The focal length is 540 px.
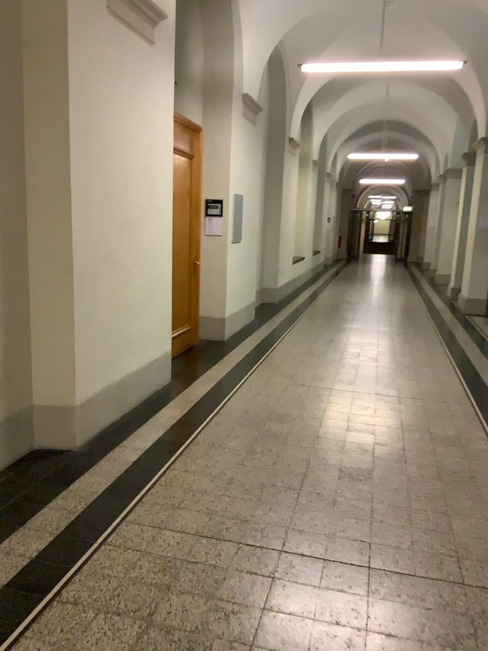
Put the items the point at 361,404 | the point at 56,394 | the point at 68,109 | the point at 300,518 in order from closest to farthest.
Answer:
the point at 300,518 → the point at 68,109 → the point at 56,394 → the point at 361,404

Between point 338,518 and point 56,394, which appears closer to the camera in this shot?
point 338,518

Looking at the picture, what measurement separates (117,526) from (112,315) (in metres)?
1.67

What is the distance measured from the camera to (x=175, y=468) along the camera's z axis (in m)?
3.33

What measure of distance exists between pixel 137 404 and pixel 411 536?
8.08 feet

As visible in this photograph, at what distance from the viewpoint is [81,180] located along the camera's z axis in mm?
3393

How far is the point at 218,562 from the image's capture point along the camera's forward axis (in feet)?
7.97

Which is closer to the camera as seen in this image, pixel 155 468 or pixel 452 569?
pixel 452 569

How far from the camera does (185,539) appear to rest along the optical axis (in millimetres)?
2596

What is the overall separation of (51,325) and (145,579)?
1.70 m

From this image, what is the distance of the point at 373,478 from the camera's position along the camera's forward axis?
330 cm

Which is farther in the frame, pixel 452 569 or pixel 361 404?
pixel 361 404

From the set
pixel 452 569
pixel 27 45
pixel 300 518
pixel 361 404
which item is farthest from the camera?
pixel 361 404

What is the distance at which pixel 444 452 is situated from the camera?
145 inches

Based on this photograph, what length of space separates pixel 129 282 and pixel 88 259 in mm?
633

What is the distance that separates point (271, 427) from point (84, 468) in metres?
1.41

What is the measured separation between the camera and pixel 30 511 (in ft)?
9.11

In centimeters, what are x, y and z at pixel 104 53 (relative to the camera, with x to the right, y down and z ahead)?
(-90, -172, 352)

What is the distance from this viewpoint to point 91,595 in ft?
7.18

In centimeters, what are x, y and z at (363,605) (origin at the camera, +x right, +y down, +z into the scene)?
(49, 116, 219)

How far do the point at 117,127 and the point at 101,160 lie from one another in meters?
0.34

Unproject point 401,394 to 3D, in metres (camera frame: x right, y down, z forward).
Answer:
(1.43, 0.68, 4.87)

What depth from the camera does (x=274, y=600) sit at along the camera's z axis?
7.21 ft
